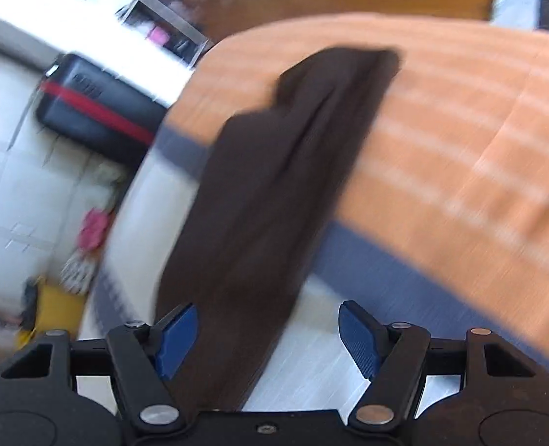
Question: What distance separates the trouser leg at (271, 201) from the camera in metres?
Answer: about 0.210m

Question: Which is at a greater distance from the camera, the spot at pixel (26, 442) or the spot at pixel (336, 380)?
Answer: the spot at pixel (336, 380)

Question: What's the difference between how far the spot at pixel (125, 69) is and how far the bedcover at (490, 143) is from the camera in metres?
Answer: about 0.716m

Question: Work out how far the spot at pixel (510, 309) is from the camera's viewpoint. Use metres.
Answer: about 0.118m

Question: Depth reading at the spot at pixel (303, 240) in metres?
Answer: about 0.186m

